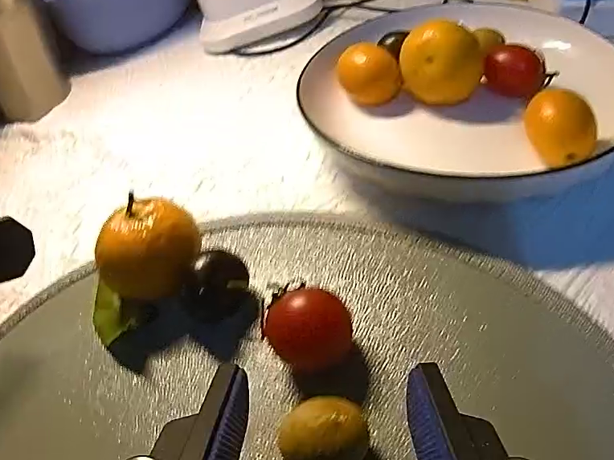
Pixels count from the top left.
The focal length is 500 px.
### If a sheet were pulled sideways across the picture so it covered the orange at [558, 118] before the dark round fruit at [214, 291], which side would it come from, right or left?
A. left B. right
B.

### From the camera's view, the space between the dark round fruit at [214, 291] and the red tomato at [308, 321] lies on which side of the red tomato at [308, 321], left or right?
A. right B. left
B.

### Trimming the picture strip by strip from its top, does the orange at [558, 118] survive longer than the dark round fruit at [214, 291]?
A. no B. yes
A.

### Which side should I shove the orange at [558, 118] from, right or left, so it slides out of the frame across the more distant side edge?
A. left B. right
B.

